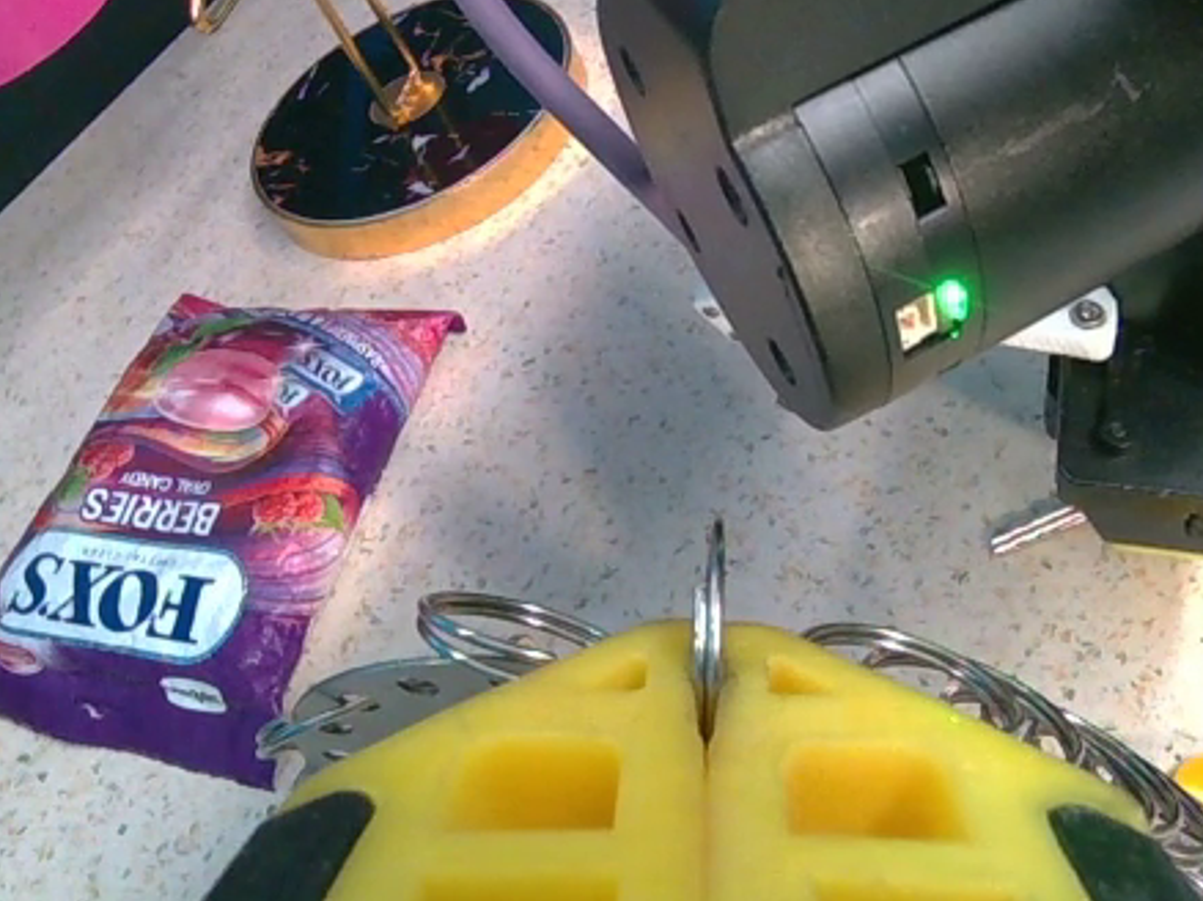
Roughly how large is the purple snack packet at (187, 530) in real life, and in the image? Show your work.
True span ≈ 15.0 cm
Opposite edges: (99, 744), (279, 311)
Span in the image = sqrt((279 - 99)^2 + (744 - 311)^2) = 469 px
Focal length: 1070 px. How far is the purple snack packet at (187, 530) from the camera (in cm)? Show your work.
Distance from the camera = focal length * true span / span in the image = 1070 * 15.0 / 469 = 34.2 cm
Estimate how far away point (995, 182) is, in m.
0.101
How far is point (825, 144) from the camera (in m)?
0.099
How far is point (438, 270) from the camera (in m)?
0.426
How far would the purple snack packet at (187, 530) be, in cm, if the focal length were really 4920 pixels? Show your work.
Distance from the camera = focal length * true span / span in the image = 4920 * 15.0 / 469 = 157.4 cm
